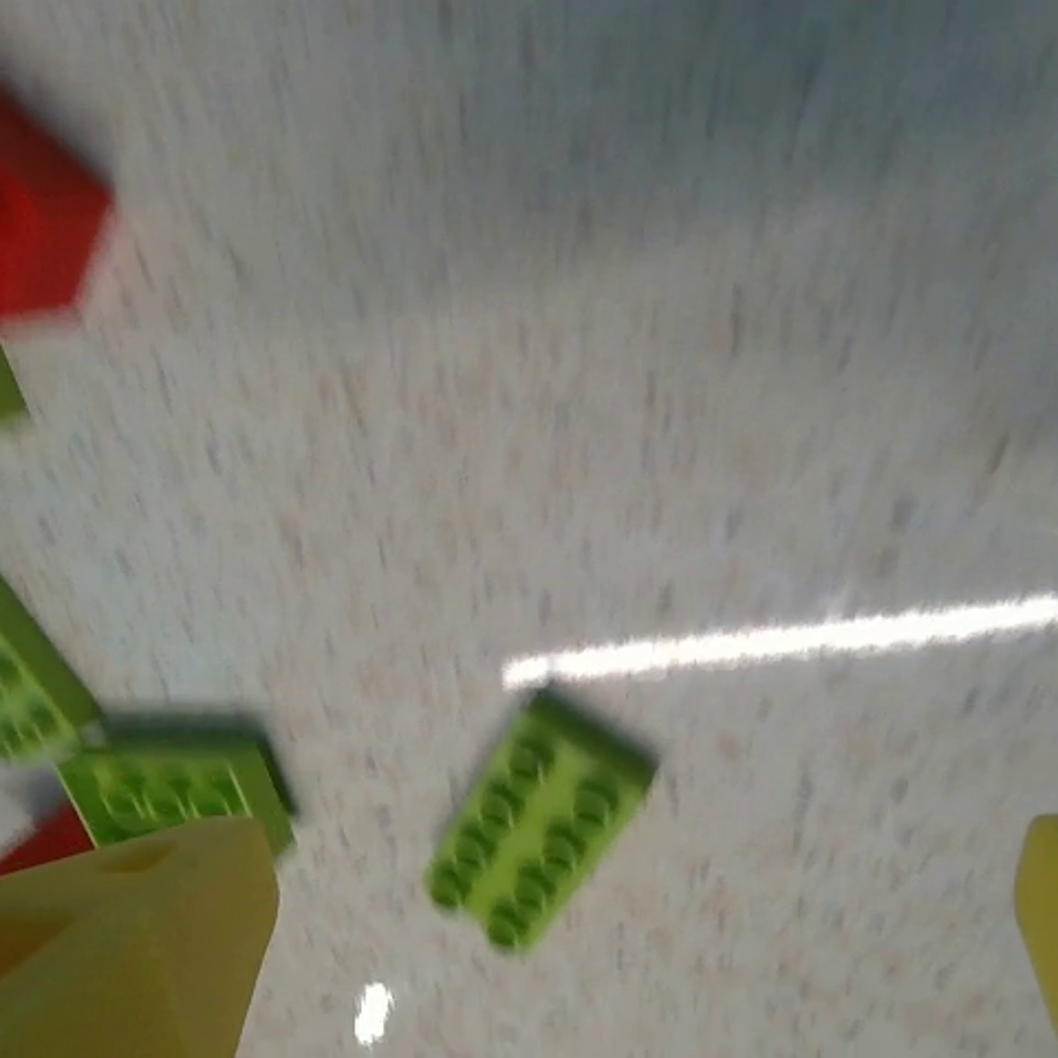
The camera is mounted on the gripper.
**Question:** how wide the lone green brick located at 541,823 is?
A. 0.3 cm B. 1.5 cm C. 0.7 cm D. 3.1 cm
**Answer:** D

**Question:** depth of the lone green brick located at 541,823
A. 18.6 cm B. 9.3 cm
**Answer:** A

